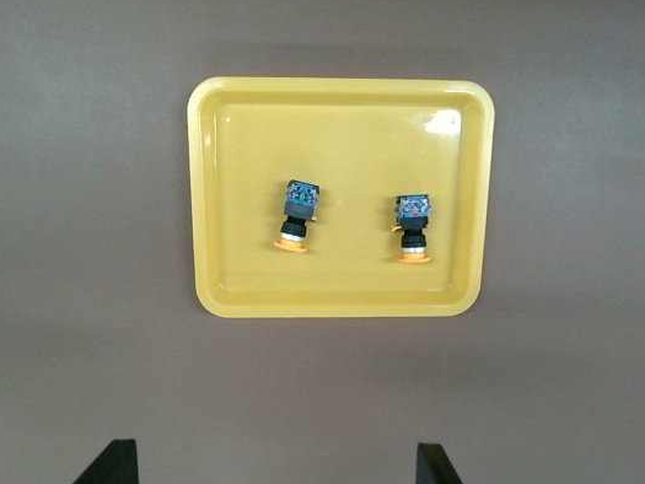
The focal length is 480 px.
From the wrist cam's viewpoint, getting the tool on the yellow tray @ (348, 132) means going up.
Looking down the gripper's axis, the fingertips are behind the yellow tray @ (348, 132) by 40 cm.
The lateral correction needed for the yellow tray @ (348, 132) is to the right.
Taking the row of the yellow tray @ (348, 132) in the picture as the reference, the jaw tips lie below it.
